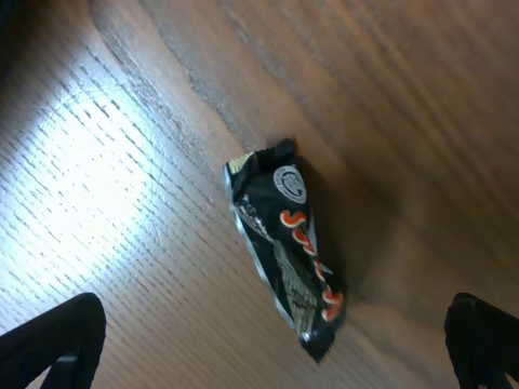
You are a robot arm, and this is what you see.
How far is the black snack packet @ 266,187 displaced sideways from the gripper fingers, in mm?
Left: 3 millimetres.
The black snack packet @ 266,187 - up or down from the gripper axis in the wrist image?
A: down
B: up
B
